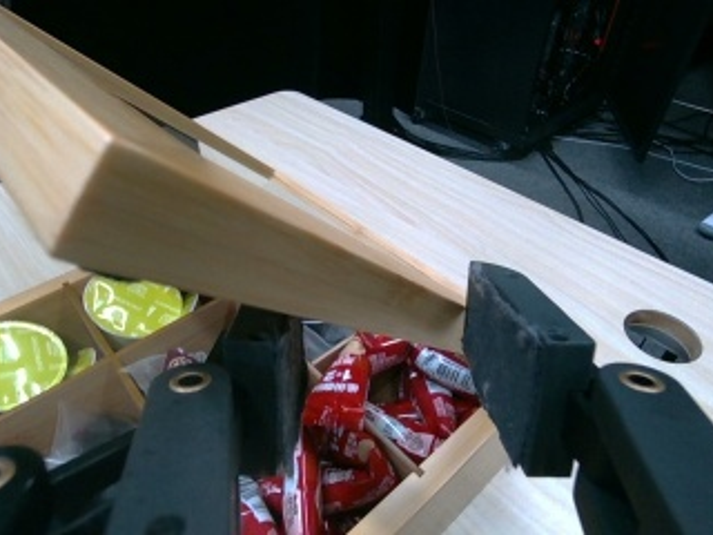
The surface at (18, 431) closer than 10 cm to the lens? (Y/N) N
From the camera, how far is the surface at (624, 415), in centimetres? It's about 6.1 cm away.
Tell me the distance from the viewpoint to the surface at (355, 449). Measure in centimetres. The depth is 20.2 cm.
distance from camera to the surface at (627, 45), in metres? About 1.807 m from the camera.
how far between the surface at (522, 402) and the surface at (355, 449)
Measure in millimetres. Somewhere around 139 mm.
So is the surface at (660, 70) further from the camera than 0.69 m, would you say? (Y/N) Y
